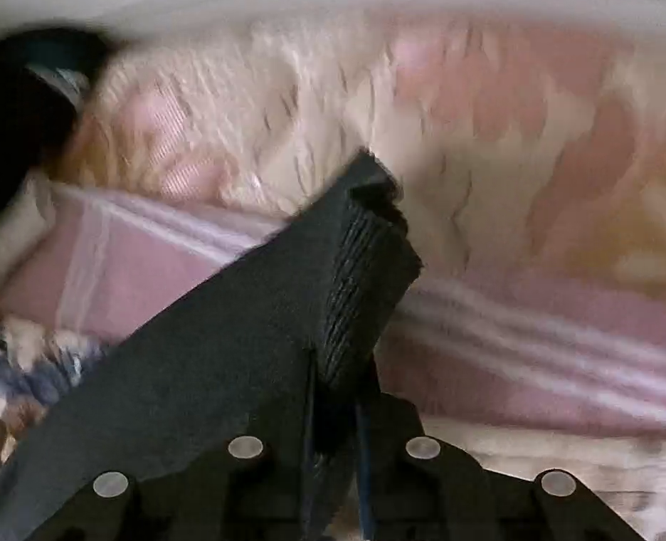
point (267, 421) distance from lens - 84 millimetres
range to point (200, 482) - 66 millimetres
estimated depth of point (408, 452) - 73 millimetres
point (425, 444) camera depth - 74 millimetres
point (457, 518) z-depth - 57 millimetres
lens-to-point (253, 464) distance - 71 millimetres
